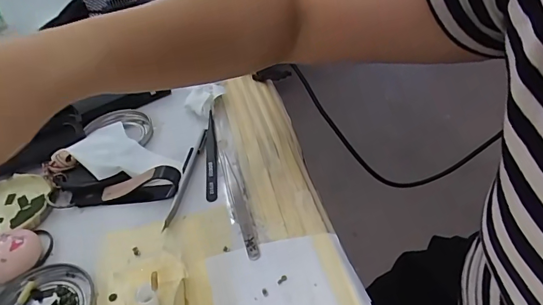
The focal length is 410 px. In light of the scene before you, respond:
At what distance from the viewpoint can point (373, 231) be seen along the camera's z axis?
127.9cm

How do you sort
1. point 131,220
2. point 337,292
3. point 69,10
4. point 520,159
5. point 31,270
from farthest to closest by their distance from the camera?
point 69,10
point 131,220
point 31,270
point 337,292
point 520,159

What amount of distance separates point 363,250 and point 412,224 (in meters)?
0.172

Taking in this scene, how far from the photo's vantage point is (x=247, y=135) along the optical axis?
43.5cm

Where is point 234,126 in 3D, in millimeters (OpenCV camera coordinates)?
(-41, -29, 454)

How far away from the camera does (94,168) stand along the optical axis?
1.296ft

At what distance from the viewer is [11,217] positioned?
1.270ft

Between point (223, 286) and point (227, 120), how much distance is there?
21.4 centimetres

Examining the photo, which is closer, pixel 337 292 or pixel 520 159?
pixel 520 159

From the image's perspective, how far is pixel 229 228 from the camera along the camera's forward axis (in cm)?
35.3

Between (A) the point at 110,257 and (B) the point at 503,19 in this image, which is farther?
(A) the point at 110,257

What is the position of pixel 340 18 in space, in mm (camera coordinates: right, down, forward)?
(58, -113, 346)

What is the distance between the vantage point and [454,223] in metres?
1.237

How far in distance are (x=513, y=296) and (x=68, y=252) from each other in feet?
1.083

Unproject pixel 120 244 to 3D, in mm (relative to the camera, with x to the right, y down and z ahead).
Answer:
(-129, 79, 351)

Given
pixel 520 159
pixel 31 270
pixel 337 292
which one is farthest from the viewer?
pixel 31 270

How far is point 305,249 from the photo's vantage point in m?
0.326

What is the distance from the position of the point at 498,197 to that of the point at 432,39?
0.146 m

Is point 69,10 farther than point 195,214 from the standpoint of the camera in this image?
Yes

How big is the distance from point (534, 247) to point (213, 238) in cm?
22.9

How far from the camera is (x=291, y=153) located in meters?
0.415

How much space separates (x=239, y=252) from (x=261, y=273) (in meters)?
0.030

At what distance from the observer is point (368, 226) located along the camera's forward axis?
1285 millimetres
